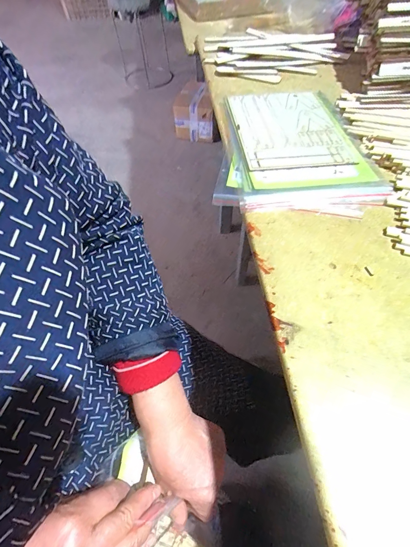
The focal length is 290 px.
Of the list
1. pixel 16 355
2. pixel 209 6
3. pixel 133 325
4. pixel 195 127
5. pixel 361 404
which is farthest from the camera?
pixel 195 127

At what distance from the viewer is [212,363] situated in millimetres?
416

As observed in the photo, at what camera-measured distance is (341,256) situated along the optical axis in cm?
27.5

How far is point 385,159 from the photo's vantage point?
0.345 metres

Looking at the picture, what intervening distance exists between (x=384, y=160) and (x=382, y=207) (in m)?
0.077

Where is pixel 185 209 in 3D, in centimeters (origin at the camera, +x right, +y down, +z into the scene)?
(-9.4, -30.9, 139.9)

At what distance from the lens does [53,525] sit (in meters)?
0.210

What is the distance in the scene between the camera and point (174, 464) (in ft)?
0.956

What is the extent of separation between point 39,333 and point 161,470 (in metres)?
0.229

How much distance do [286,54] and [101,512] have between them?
2.280 feet

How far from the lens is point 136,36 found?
1.982 m

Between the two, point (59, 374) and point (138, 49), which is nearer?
point (59, 374)

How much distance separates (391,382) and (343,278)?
0.300 feet

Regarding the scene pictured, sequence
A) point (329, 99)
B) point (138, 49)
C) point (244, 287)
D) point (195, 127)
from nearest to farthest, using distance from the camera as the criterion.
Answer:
point (329, 99), point (244, 287), point (195, 127), point (138, 49)

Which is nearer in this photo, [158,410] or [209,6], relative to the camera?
[158,410]

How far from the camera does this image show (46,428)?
5.56 inches

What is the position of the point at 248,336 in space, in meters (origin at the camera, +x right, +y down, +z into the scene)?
(0.155, 0.222, 1.025)

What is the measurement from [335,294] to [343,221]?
93 mm

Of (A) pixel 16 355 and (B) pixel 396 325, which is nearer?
(A) pixel 16 355

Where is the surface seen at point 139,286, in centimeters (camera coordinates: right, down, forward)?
(-7.0, 1.4, 30.6)

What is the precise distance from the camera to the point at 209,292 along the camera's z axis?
1.132 metres

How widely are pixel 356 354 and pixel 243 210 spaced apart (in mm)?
174

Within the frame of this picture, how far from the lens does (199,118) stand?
59.66 inches
